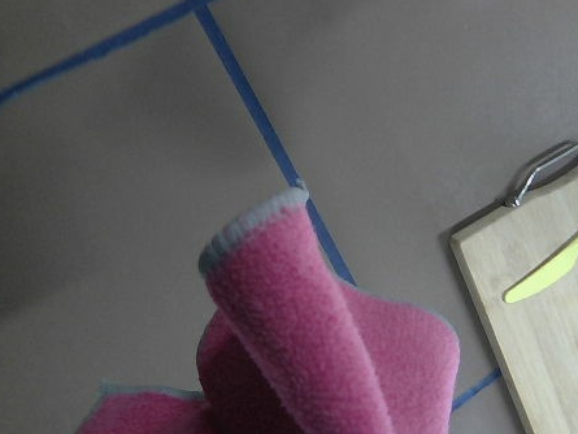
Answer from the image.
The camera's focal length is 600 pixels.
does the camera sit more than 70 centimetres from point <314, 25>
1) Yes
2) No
2
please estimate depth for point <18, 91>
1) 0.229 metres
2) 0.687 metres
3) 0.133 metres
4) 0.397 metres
4
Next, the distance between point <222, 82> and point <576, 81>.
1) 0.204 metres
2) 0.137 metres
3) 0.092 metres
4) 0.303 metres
4
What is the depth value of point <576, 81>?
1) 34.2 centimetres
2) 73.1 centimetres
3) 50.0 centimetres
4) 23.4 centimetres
3
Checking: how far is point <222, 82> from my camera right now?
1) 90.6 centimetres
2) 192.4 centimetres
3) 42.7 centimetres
3
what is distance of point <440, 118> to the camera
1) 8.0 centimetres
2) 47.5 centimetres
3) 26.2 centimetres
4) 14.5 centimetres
2
